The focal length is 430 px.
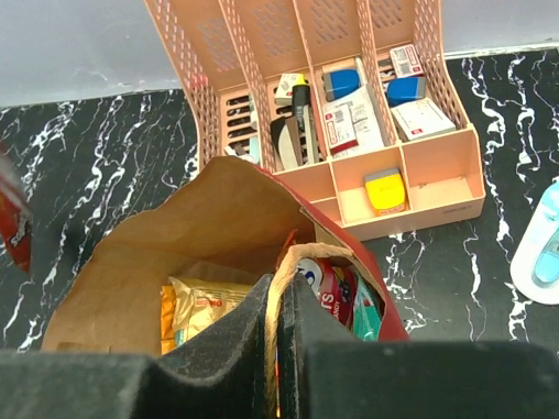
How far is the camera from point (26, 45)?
2.549 feet

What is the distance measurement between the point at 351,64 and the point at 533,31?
0.267 metres

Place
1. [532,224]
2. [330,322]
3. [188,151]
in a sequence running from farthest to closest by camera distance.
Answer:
[188,151], [532,224], [330,322]

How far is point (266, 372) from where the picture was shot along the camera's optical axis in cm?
11.0

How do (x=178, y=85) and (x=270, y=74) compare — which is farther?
(x=178, y=85)

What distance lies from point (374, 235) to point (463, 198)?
0.118 metres

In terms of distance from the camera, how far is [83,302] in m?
0.317

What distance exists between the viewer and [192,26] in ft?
1.990

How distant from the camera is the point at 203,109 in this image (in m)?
0.606

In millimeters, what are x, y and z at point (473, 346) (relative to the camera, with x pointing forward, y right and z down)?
(34, 16, 11)

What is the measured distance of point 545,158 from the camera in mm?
518

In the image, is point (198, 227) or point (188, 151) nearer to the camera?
point (198, 227)

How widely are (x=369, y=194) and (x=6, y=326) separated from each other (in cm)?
51.7

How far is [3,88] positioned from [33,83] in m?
0.075

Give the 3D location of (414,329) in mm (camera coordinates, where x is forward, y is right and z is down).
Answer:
(452, 145, 129)

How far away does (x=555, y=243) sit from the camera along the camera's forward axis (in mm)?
444

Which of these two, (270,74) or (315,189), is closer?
(315,189)

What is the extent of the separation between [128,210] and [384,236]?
37.6 centimetres

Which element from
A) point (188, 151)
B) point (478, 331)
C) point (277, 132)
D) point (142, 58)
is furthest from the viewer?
point (142, 58)

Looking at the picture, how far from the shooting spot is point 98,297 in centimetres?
32.3

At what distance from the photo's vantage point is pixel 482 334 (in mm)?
430

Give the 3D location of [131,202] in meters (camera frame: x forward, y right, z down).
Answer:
(0.658, -0.220, -0.009)

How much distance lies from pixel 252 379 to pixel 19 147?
2.807 ft
